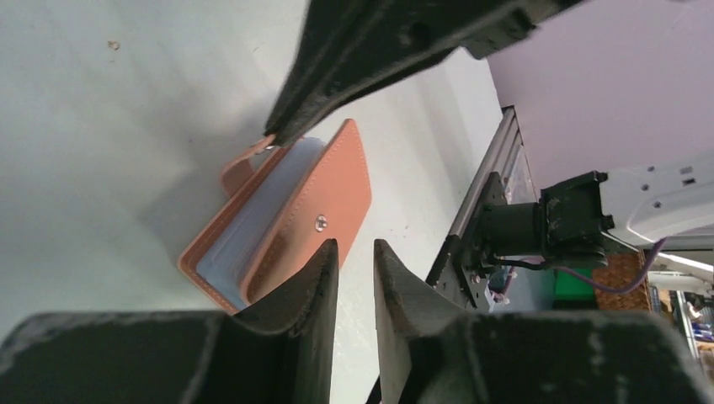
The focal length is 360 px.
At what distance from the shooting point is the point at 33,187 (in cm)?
12.1

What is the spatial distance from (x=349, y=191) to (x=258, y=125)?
0.203 feet

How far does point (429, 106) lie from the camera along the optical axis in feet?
1.239

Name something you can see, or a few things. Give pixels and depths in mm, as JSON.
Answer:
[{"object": "small metal snap", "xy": [320, 223], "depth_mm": 175}]

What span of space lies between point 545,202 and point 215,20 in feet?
1.195

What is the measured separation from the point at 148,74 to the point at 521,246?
38.4cm

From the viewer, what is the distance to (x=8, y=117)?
4.64 inches

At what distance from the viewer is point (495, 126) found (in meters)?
0.560

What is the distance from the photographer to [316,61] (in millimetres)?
108

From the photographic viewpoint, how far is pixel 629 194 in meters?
0.323

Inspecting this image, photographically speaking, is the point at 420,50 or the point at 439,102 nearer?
the point at 420,50

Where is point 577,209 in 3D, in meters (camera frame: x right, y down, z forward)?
(0.217, 0.007, 0.357)

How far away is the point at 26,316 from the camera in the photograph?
0.116m

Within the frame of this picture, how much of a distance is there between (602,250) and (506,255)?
10.1cm

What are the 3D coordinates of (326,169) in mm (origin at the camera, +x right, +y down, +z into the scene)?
(-16, -16, 173)

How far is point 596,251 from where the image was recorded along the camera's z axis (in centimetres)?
34.8

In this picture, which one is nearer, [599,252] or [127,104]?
[127,104]
